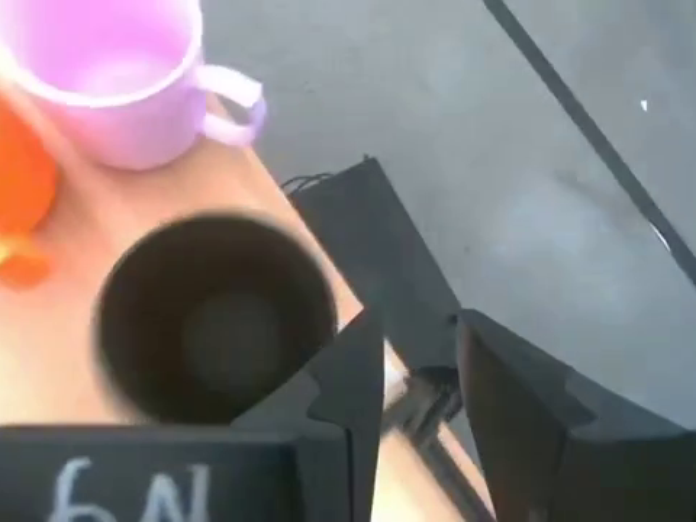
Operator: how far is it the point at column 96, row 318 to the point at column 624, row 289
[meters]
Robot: 1.53 meters.
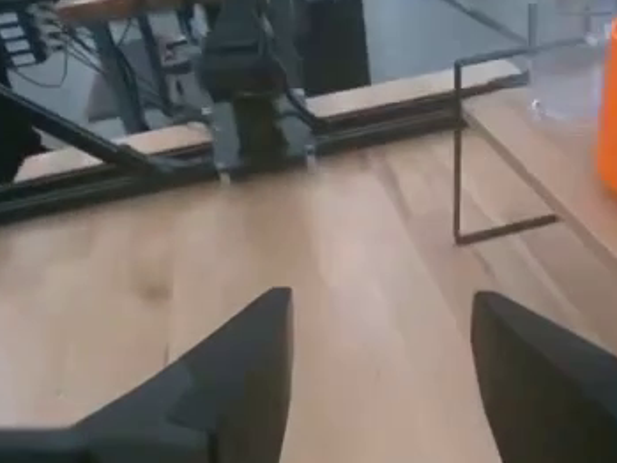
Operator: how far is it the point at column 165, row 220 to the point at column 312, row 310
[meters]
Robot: 0.25 meters.
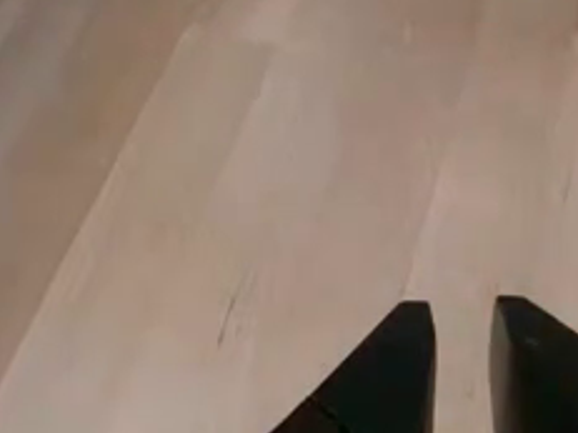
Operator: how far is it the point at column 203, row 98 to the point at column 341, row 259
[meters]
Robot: 0.11 meters.
